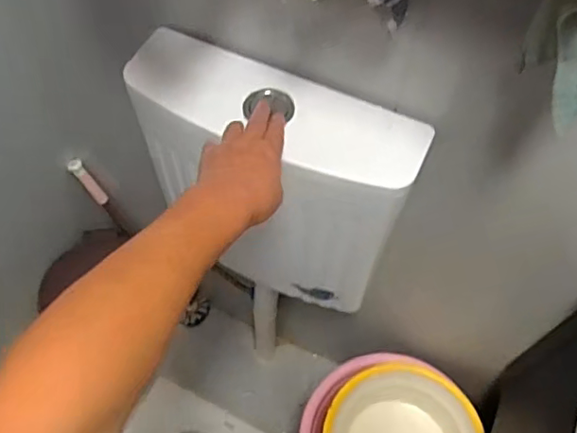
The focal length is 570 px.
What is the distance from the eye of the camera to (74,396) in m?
0.263

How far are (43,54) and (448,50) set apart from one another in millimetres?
822

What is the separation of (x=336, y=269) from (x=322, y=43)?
1.061ft

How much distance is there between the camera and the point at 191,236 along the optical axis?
1.296 ft

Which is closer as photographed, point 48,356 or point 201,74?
point 48,356

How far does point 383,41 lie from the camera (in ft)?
1.990

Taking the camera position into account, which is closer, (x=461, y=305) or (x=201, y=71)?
(x=201, y=71)

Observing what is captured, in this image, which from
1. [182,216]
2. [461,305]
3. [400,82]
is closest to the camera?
[182,216]

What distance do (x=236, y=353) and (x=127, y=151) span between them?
0.572m

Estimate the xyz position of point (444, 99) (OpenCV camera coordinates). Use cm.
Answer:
(17.2, -12.9, 63.1)

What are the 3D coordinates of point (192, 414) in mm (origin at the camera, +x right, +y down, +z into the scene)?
(-237, 490, 1413)

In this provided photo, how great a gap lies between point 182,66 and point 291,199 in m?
0.205

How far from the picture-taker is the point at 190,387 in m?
1.436

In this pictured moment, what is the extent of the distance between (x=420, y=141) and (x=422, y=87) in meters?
0.059

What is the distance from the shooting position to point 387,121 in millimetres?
660

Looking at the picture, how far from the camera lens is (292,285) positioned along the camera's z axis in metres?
0.888

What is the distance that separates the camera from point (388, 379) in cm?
112.7

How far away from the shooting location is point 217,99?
0.664 meters

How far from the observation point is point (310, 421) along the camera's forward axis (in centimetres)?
108.0

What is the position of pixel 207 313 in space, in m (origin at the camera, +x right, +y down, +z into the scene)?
(-0.213, 0.255, 1.506)

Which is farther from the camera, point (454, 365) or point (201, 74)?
point (454, 365)

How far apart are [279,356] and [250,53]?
0.925 m

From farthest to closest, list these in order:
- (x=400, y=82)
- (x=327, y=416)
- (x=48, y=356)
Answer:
1. (x=327, y=416)
2. (x=400, y=82)
3. (x=48, y=356)
